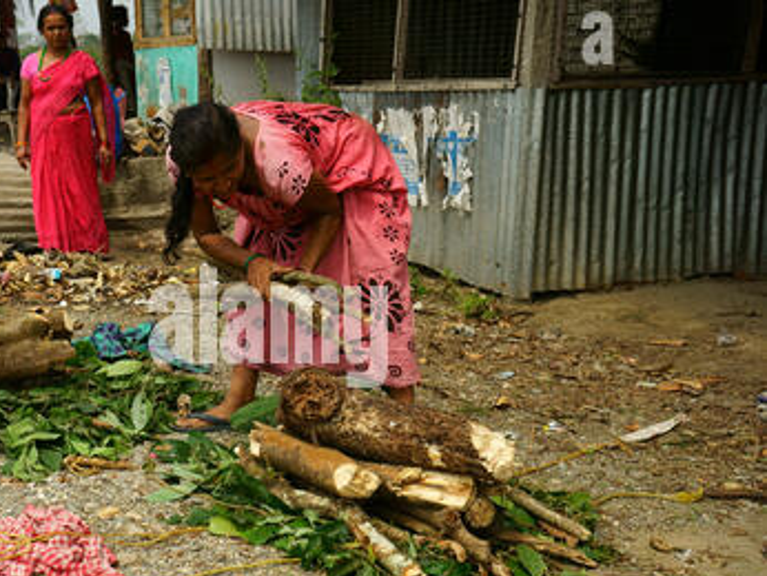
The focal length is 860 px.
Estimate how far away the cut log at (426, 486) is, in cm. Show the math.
Edge pixels: (363, 466), (475, 484)
Physical size ≈ 33.4 cm
Size in the image = √((475 − 363)² + (484 − 466)²) = 113 px
Depth = focal length × physical size ÷ size in the image = 860 × 33.4 ÷ 113 = 254.2 cm
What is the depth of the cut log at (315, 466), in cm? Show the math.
Edge pixels: (248, 437), (377, 491)
Physical size ≈ 42.6 cm
Size in the image = √((377 − 248)² + (491 − 437)²) = 140 px
Depth = focal length × physical size ÷ size in the image = 860 × 42.6 ÷ 140 = 261.7 cm
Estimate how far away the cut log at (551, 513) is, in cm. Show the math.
Edge pixels: (503, 488), (590, 539)
Physical size ≈ 32.1 cm
Size in the image = √((590 − 503)² + (539 − 488)²) = 101 px
Depth = focal length × physical size ÷ size in the image = 860 × 32.1 ÷ 101 = 273.3 cm
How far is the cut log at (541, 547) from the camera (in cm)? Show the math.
Edge pixels: (494, 532), (598, 566)
Physical size ≈ 32.8 cm
Size in the image = √((598 − 494)² + (566 − 532)²) = 109 px
Depth = focal length × physical size ÷ size in the image = 860 × 32.8 ÷ 109 = 258.8 cm
